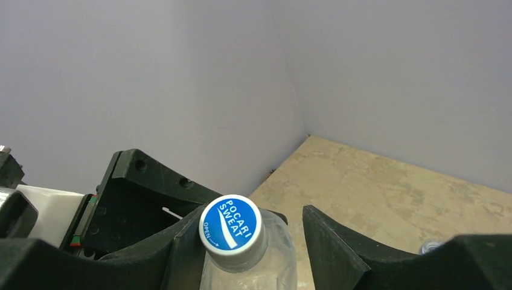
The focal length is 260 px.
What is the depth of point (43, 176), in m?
0.540
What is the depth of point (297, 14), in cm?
71.3
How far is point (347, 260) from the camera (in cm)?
7.5
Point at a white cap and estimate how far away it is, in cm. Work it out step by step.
Position in the image: (232, 229)
Opposite edges: (222, 196), (242, 270)
Size in the image = √((242 - 222)² + (270 - 196)²) = 77 px
Physical size ≈ 3.6 cm
Depth = focal length × physical size / size in the image = 260 × 3.6 / 77 = 12.2 cm
